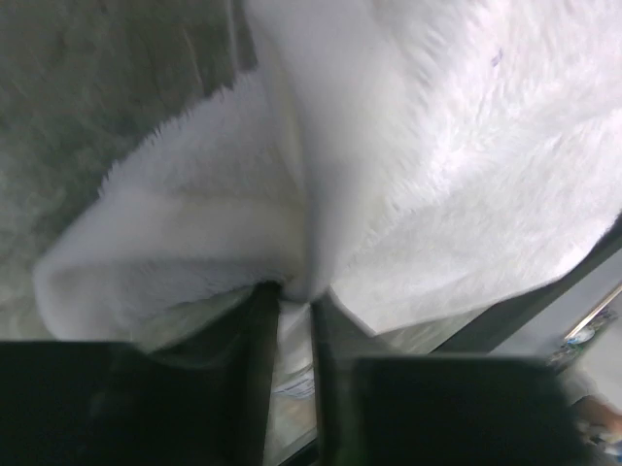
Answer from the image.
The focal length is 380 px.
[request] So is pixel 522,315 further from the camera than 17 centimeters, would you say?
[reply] Yes.
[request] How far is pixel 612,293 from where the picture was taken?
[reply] Approx. 66.1 centimeters.
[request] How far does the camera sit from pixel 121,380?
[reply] Approx. 3.2 centimeters.
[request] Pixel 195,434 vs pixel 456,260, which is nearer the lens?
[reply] Pixel 195,434.
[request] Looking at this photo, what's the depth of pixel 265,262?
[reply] Approx. 12.1 centimeters.
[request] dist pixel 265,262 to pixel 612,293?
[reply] Approx. 77.5 centimeters.
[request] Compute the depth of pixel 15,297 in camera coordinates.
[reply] Approx. 10.0 centimeters.
